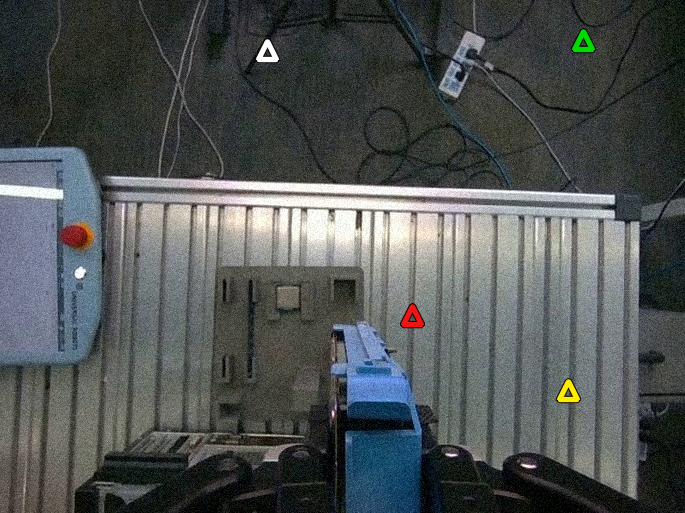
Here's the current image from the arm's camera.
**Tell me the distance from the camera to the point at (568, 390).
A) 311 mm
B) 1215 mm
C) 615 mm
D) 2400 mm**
C) 615 mm

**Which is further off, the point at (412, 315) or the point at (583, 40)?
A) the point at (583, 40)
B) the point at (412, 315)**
A) the point at (583, 40)

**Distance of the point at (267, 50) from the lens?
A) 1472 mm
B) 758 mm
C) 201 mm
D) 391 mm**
A) 1472 mm

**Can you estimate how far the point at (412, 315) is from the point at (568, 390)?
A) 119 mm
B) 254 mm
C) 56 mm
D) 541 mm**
B) 254 mm

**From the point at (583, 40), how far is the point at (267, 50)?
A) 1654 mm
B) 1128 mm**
B) 1128 mm

